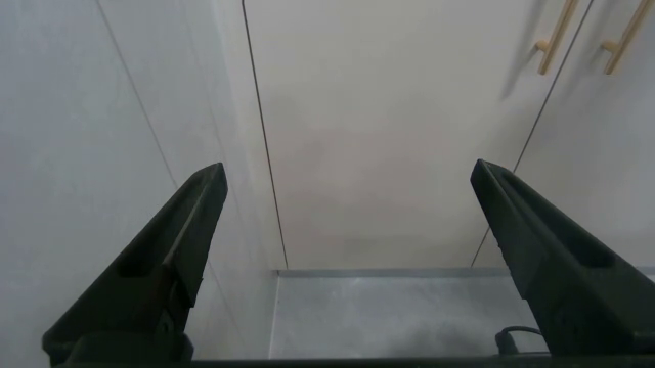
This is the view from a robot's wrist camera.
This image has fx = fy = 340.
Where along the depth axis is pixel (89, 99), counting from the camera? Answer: Roughly 19.8 cm from the viewpoint.
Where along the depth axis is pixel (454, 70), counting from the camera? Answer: Roughly 43.3 cm from the viewpoint.
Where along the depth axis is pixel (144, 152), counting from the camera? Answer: Roughly 25.6 cm from the viewpoint.
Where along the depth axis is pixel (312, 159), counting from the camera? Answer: Roughly 53.3 cm from the viewpoint.
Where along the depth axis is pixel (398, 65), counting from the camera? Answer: Roughly 43.1 cm from the viewpoint.
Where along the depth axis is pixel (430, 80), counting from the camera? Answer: Roughly 44.3 cm from the viewpoint.
